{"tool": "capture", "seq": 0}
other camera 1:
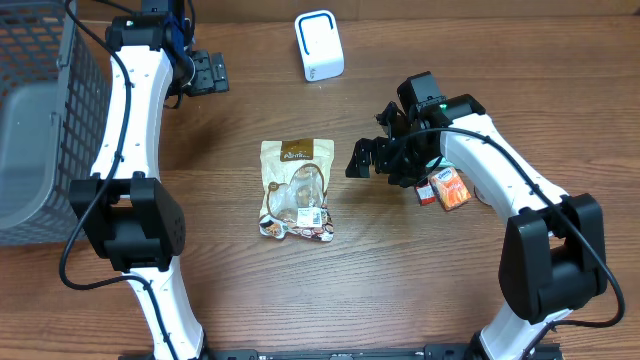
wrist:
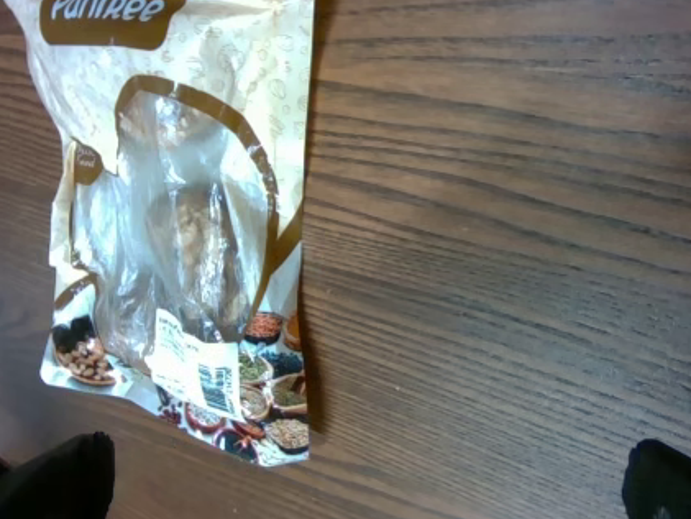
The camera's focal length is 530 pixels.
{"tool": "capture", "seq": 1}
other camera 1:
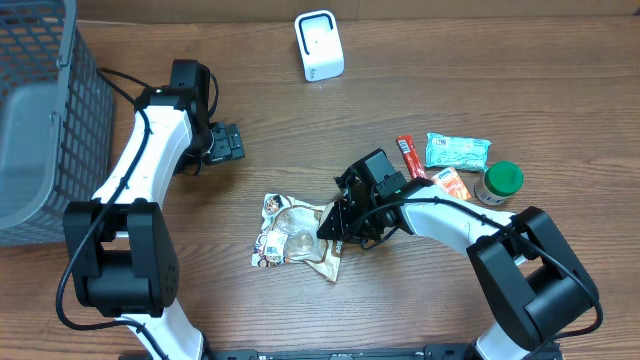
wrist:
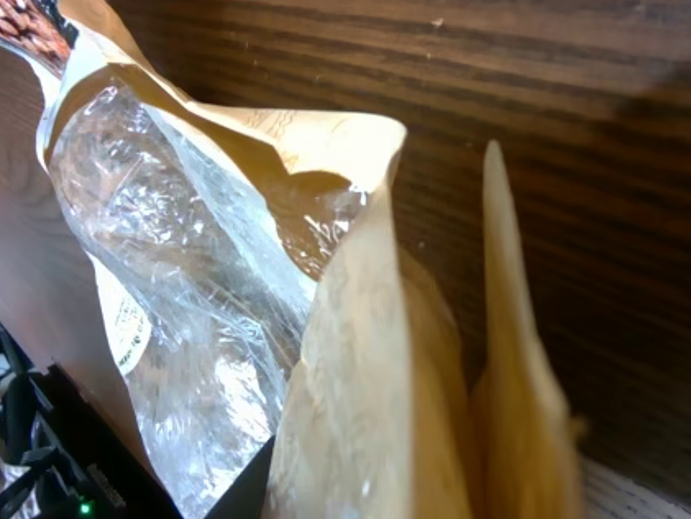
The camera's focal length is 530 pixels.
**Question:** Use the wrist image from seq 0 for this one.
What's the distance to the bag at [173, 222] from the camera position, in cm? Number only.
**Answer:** 20.5

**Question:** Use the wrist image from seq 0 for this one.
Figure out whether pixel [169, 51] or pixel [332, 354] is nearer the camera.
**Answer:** pixel [169, 51]

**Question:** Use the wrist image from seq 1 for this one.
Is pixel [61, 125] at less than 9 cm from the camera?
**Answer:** No.

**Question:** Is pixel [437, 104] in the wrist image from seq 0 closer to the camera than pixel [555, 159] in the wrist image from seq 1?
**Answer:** No.

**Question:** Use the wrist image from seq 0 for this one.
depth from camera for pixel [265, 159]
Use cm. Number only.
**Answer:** 18.2

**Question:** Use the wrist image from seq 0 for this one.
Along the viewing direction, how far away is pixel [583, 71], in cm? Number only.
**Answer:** 13.1

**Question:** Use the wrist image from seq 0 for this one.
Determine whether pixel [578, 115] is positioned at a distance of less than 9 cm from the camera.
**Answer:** No.

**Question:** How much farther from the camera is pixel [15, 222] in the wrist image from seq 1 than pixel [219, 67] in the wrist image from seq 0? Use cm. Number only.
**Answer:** 15.4

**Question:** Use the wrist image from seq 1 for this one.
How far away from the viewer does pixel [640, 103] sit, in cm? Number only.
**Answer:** 6.3

